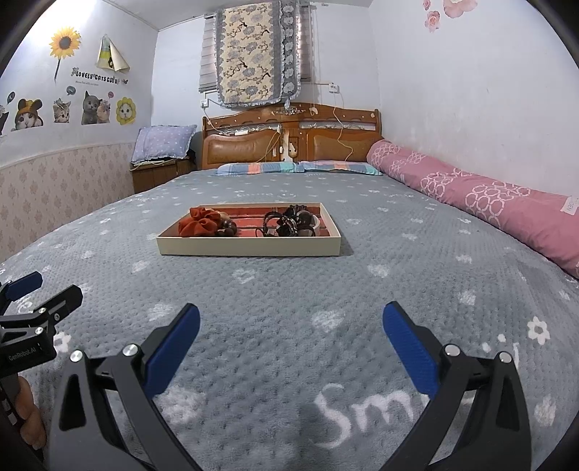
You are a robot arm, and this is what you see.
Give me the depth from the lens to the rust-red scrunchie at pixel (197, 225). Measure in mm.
Estimated at 362 mm.

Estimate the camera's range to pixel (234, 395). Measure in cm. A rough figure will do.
About 14 cm from the camera.

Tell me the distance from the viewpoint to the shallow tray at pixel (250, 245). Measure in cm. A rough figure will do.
I'd say 36 cm.

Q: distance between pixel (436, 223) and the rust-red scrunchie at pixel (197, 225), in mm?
570 mm

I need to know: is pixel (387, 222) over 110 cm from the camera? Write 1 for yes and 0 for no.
0

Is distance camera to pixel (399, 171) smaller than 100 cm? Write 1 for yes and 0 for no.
0

